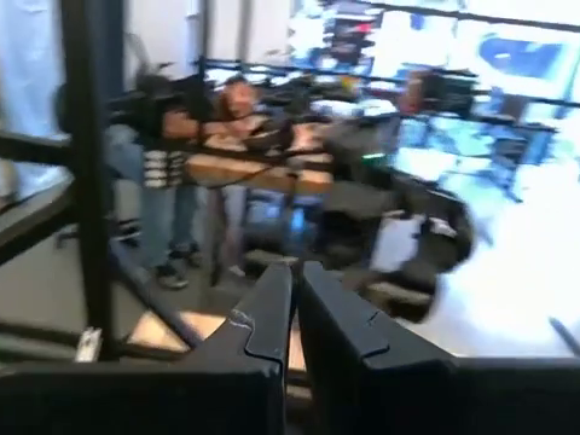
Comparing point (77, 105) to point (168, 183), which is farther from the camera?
point (168, 183)

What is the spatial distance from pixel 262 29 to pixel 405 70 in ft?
4.563

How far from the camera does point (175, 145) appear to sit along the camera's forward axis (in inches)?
67.20

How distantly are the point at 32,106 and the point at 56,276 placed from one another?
1492 mm

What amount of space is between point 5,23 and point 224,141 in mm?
2051

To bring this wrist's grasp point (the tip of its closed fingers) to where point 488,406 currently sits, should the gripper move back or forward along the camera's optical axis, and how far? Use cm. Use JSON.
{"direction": "back", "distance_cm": 7.2}

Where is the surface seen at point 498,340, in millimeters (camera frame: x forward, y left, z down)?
(2221, -1132, 669)

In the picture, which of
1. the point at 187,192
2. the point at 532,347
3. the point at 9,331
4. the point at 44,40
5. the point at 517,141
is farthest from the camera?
the point at 517,141

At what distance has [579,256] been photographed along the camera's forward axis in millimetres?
3280

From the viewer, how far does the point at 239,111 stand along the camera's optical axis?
1763 mm

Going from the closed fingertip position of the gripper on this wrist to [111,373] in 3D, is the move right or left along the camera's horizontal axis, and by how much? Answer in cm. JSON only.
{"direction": "left", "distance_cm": 2.0}

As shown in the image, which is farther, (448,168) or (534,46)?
(448,168)

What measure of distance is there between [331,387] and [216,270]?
5.955 feet

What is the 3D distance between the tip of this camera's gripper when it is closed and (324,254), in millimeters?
254

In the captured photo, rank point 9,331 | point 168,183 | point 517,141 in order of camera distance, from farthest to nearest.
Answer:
point 517,141
point 168,183
point 9,331

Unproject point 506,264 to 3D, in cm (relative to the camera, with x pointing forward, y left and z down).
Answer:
(303.8, -160.8, 34.6)

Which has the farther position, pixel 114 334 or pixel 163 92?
pixel 163 92

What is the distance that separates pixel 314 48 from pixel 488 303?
7.640ft

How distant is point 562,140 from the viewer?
406.0cm

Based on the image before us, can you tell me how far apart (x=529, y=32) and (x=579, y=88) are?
0.770m

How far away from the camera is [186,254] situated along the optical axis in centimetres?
208.3

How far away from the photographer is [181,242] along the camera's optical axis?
203.8 centimetres

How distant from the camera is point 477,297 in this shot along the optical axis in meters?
2.571

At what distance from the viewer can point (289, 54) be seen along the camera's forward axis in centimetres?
325.0

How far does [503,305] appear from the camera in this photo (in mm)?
2539

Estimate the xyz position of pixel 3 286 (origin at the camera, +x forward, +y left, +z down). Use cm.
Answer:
(192.8, 148.1, 35.9)

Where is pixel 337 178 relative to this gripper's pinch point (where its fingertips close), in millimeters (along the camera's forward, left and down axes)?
(277, -42, -56)
